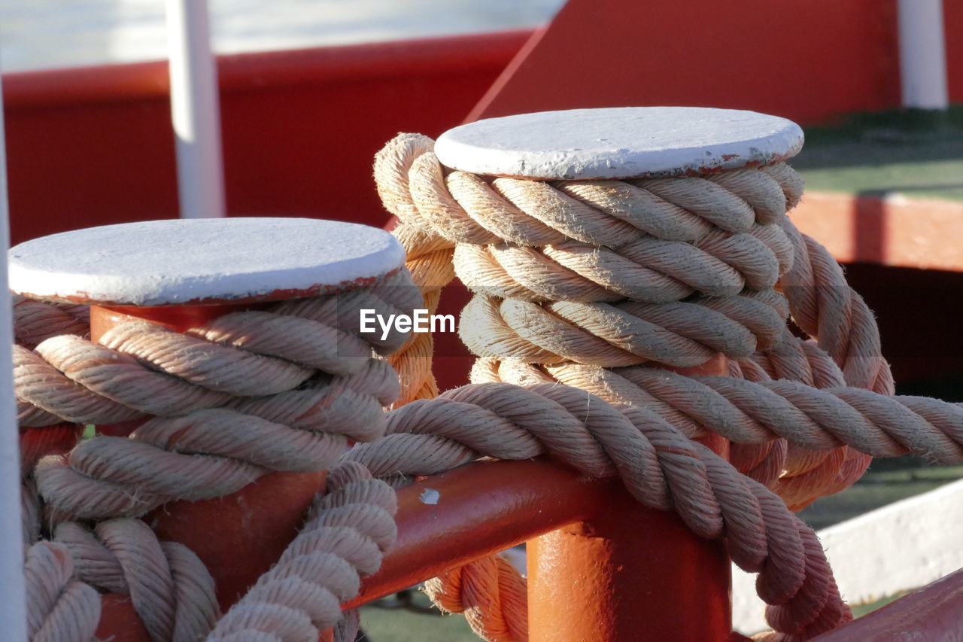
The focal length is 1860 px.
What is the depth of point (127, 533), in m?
1.00
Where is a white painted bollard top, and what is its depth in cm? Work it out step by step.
Position in the image: (619, 141)
Opposite edges: (434, 147), (801, 136)
Span in pixels = √((801 − 434)² + (147 − 136)²) = 367 px
Real span ≈ 25.1 cm
Depth = focal length × real span ÷ span in pixels = 1860 × 25.1 ÷ 367 = 127.2 cm
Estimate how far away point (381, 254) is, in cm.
102.4
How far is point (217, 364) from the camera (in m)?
0.98
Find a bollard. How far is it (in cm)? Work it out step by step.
Position in the image: (623, 539)
Opposite edges: (615, 111), (631, 639)
Span in pixels = √((631 − 615)² + (639 − 111)²) = 528 px
Real span ≈ 35.8 cm
Depth = focal length × real span ÷ span in pixels = 1860 × 35.8 ÷ 528 = 126.1 cm
